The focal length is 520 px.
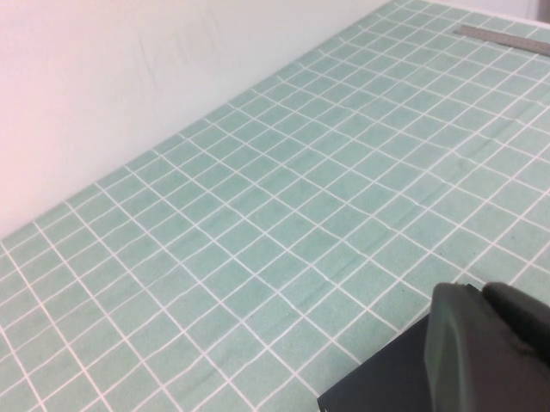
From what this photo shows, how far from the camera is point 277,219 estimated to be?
2.057ft

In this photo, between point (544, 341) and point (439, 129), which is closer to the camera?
point (544, 341)

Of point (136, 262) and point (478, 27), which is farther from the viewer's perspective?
point (478, 27)

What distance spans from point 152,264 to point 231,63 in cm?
37.2

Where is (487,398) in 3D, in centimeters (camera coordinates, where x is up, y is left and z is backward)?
(-2.4, -2.6, -6.5)

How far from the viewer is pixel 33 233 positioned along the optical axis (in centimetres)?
70.0

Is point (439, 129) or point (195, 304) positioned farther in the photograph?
point (439, 129)

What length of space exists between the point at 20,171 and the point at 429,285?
527 mm

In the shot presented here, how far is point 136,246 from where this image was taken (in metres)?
0.64

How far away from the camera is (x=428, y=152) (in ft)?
2.19

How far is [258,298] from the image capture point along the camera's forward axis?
54.4cm

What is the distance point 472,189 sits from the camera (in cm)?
60.2

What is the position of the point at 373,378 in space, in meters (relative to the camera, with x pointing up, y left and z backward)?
(-0.136, -0.077, -0.408)

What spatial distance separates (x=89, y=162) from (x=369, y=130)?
1.304 feet

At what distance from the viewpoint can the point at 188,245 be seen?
0.62 metres

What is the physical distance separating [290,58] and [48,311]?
0.56 metres

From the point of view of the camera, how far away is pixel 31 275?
2.093 feet

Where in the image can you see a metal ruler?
(503, 37)
